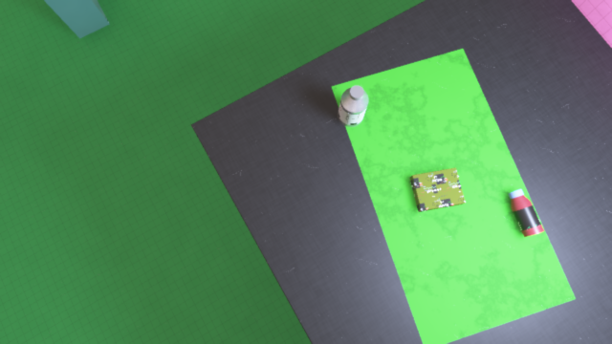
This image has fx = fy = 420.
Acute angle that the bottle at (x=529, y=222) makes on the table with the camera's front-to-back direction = 18°
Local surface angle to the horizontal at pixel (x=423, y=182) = 0°
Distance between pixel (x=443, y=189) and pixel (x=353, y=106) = 0.28 m
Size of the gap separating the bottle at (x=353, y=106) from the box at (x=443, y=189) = 0.18 m
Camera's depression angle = 76°
